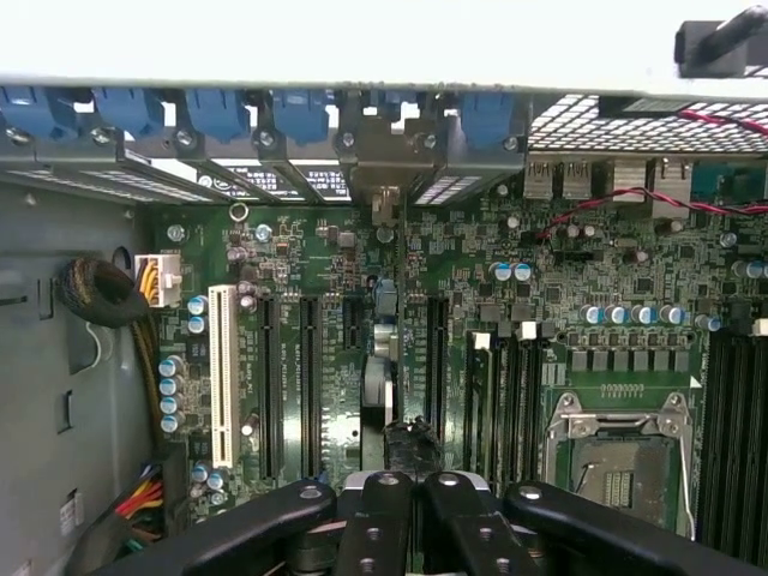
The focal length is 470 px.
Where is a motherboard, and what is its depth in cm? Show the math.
Pixel: (521, 330)
Opposite edges: (161, 339), (710, 359)
Span in pixels = sqrt((710 - 161)^2 + (359 - 339)^2) = 549 px
Real span ≈ 27.4 cm
Distance = focal length * real span / span in pixels = 470 * 27.4 / 549 = 23.5 cm
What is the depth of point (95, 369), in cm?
19.0
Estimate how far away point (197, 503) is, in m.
0.23
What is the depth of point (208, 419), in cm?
23.2
